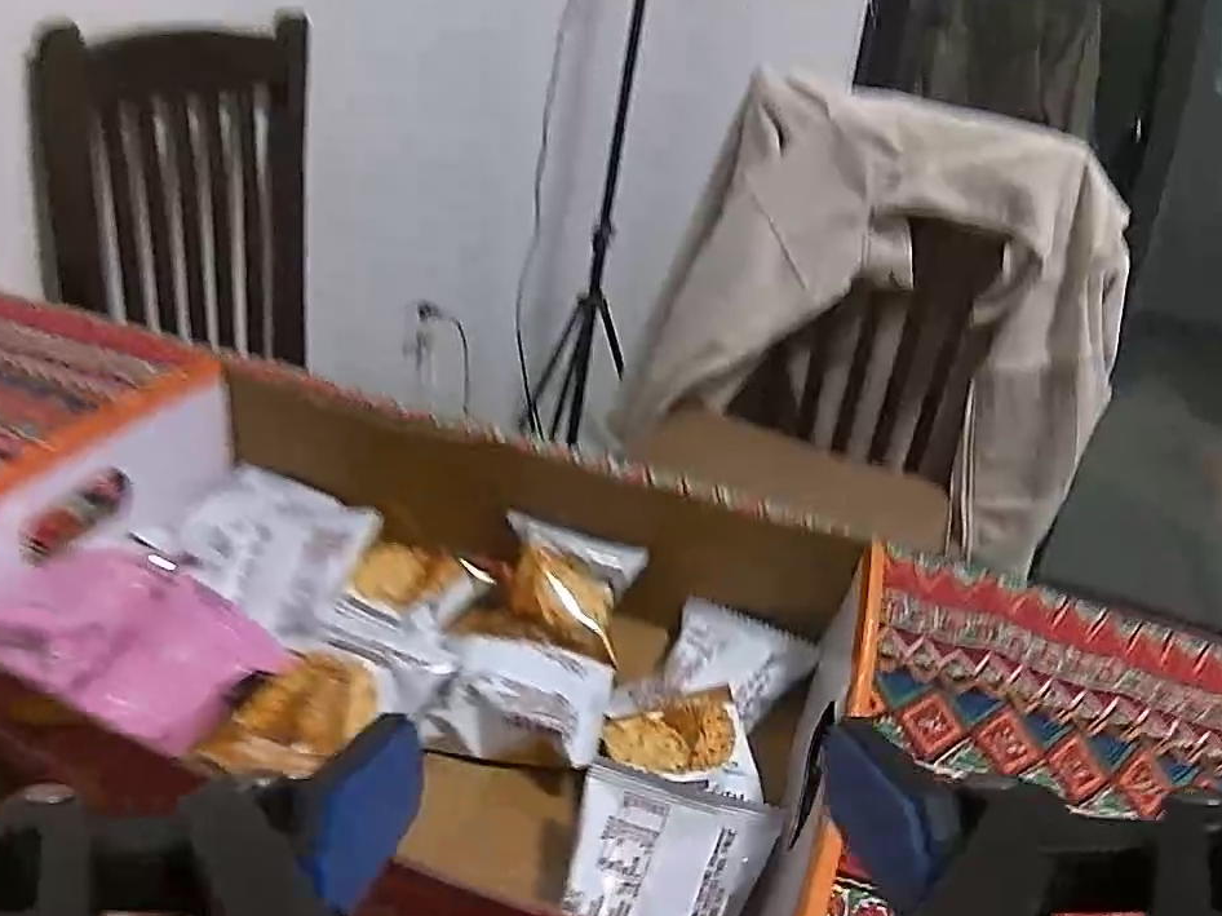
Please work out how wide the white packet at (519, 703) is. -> To grasp the white packet at (519, 703), the gripper must open about 5.6cm.
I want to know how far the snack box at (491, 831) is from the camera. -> The snack box at (491, 831) sits 30.3cm from the camera.
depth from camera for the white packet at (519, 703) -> The white packet at (519, 703) is at a depth of 32.5cm.
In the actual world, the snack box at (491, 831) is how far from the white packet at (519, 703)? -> Measured point to point, the snack box at (491, 831) and the white packet at (519, 703) are 4.6cm apart.
